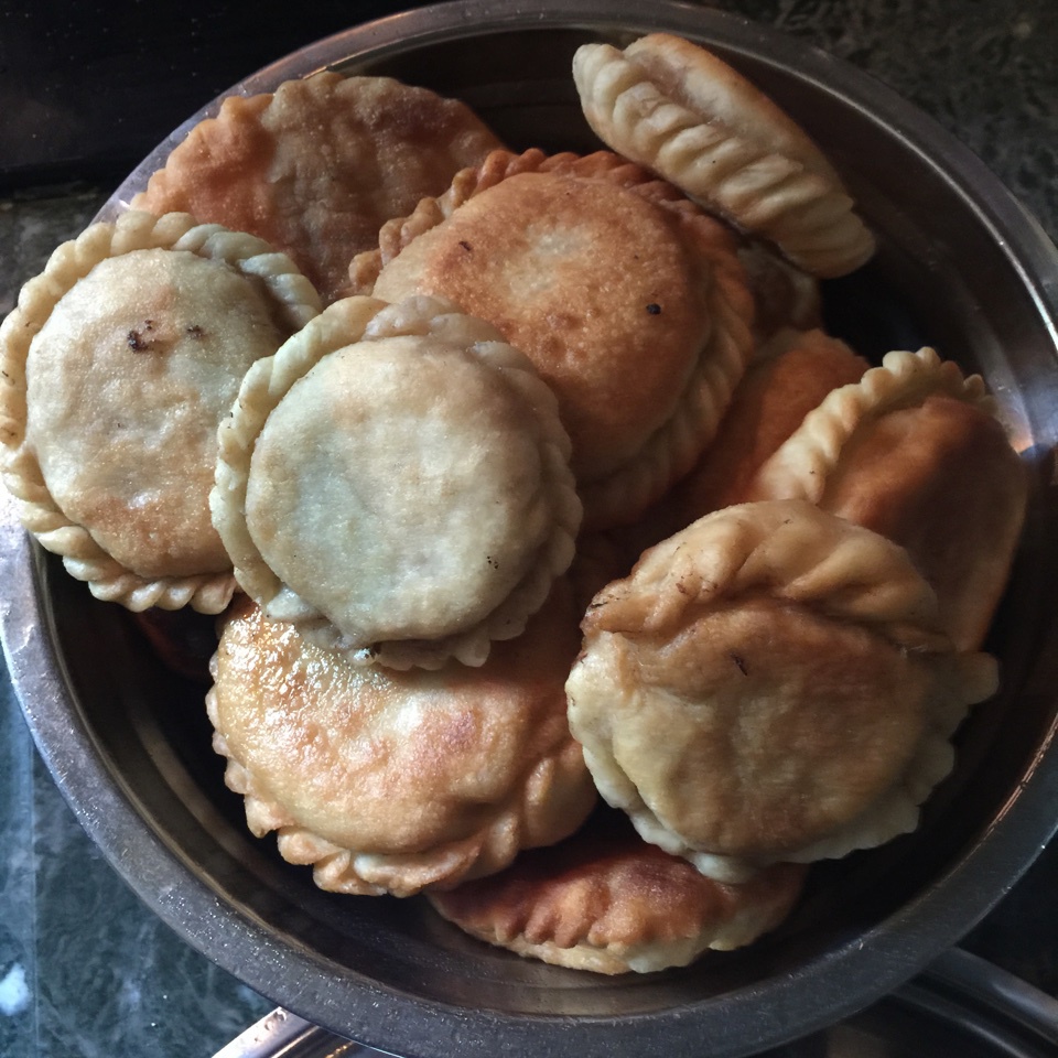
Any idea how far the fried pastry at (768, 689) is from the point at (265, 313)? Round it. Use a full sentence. A string stretched from the fried pastry at (768, 689) to the point at (265, 313) would measure 0.15 meters.
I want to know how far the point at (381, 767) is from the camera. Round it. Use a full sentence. Relative to the camera, the point at (381, 767) sits at a depth of 0.35 meters.
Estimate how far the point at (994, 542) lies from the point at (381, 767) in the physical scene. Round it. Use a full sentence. The real-world distance between the point at (381, 767) and the point at (994, 542) is approximately 0.15 meters.
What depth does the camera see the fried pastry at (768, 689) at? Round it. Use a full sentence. The scene depth at the fried pastry at (768, 689) is 0.32 meters.
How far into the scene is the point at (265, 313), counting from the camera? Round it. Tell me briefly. The point at (265, 313) sits 0.36 meters from the camera.
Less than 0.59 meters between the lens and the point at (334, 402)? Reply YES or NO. YES
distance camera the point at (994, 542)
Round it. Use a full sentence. The photo places the point at (994, 542) at a depth of 0.36 meters.
